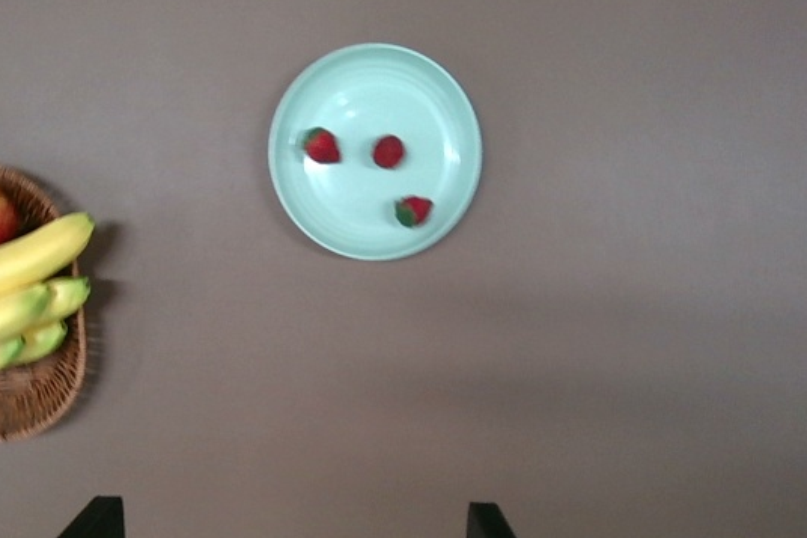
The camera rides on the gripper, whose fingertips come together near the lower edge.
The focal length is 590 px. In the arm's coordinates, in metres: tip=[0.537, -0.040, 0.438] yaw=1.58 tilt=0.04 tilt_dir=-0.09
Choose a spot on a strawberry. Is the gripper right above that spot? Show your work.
Strawberry: at (319, 143)
Going straight down, the gripper lands at: (325, 320)
Error right in the picture ≈ 0.000 m
Error up in the picture ≈ 0.171 m
Picture right, in the arm's axes = (cos(yaw), sin(yaw)) = (cos(1.58), sin(1.58)) = (-0.009, 1.000)
Picture up, in the arm's axes = (-sin(yaw), cos(yaw)) = (-1.000, -0.009)
Move = error right × picture right + error up × picture up = 0.000 × (-0.009, 1.000) + 0.171 × (-1.000, -0.009) = (-0.171, -0.002) m
Goal = tip + move = (0.537, -0.040) + (-0.171, -0.002) = (0.366, -0.042) m
Distance to move = √((-0.171)² + (-0.002)²) = 0.171 m
Lined up (within 0.02 m)? 0.171 ≥ 0.02, so no
